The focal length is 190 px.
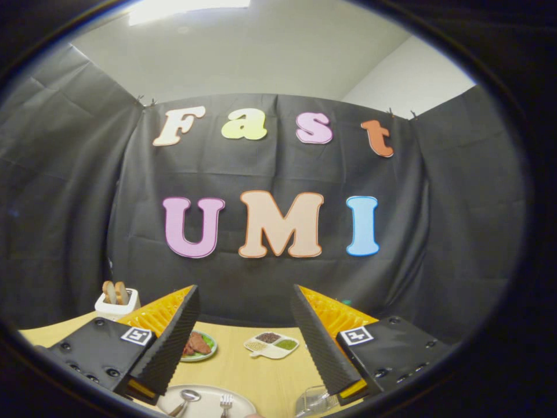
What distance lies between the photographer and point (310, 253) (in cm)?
76.6

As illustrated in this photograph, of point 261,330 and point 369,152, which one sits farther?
point 369,152

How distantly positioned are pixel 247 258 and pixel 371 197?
644mm

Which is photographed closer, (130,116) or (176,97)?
(130,116)

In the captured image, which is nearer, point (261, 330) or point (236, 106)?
point (261, 330)

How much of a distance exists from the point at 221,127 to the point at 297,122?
15.68 inches

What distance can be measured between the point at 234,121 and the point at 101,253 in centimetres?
108.9

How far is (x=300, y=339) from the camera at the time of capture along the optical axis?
1.766 ft

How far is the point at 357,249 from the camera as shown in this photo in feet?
2.537

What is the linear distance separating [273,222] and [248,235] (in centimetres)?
12.2

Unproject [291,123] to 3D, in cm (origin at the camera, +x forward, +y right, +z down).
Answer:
(90.4, 8.2, -51.2)

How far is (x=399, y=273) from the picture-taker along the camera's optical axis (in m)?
0.738

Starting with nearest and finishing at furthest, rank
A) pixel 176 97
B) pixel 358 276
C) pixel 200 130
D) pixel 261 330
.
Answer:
pixel 261 330
pixel 358 276
pixel 200 130
pixel 176 97

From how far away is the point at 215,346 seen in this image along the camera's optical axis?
434mm

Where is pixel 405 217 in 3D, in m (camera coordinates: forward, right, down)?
(0.794, 0.640, 0.039)

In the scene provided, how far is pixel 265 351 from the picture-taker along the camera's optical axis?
44.6cm

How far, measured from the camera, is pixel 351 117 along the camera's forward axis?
931 millimetres

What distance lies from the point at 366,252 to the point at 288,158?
0.606 m

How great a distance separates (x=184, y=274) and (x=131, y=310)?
0.370m

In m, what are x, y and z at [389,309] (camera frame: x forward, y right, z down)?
(0.682, 0.568, 0.537)

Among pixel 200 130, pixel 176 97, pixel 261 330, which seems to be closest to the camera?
pixel 261 330

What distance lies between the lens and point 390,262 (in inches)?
29.43

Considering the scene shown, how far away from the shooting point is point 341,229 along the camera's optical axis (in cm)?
79.1
